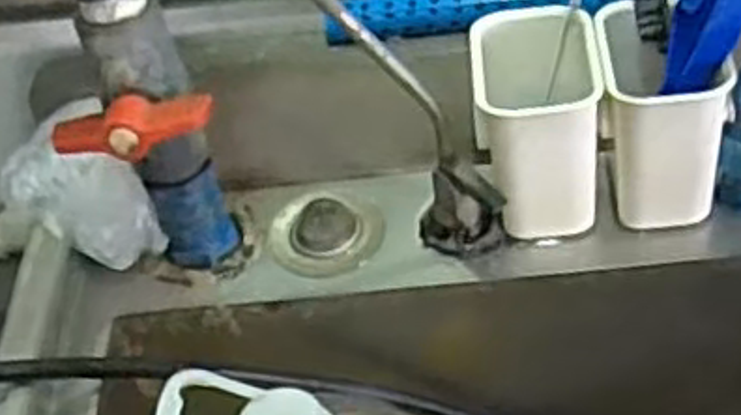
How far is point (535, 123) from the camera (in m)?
0.666
